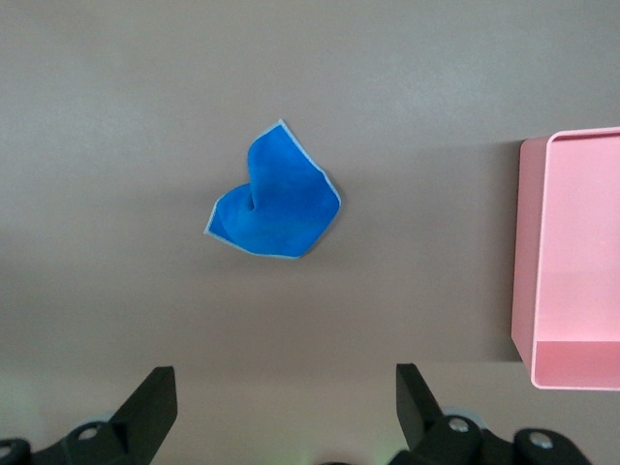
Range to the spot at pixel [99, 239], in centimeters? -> 64 cm
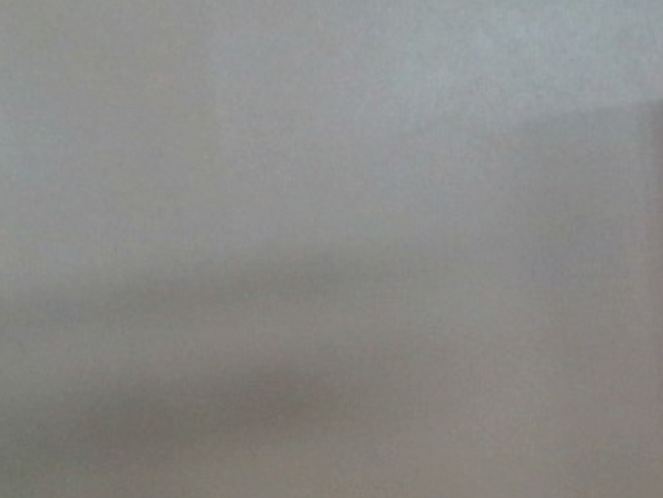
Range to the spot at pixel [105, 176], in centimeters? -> 63 cm
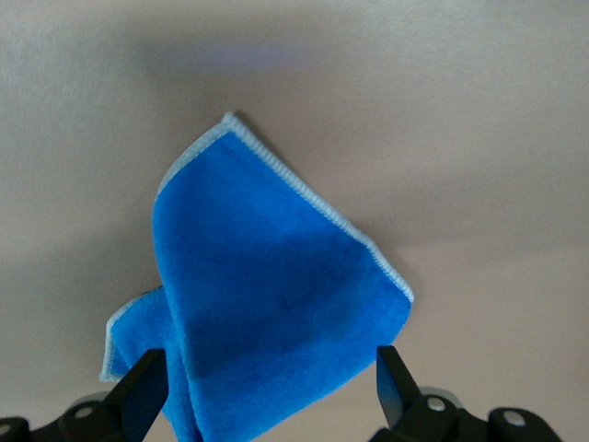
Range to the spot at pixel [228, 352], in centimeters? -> 16 cm
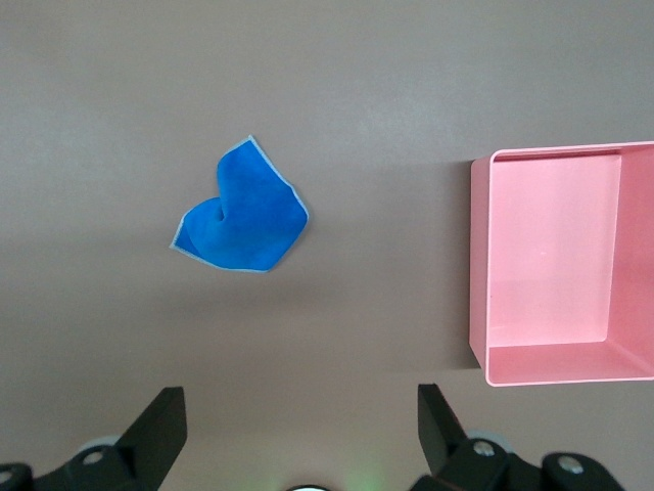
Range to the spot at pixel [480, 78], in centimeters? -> 57 cm
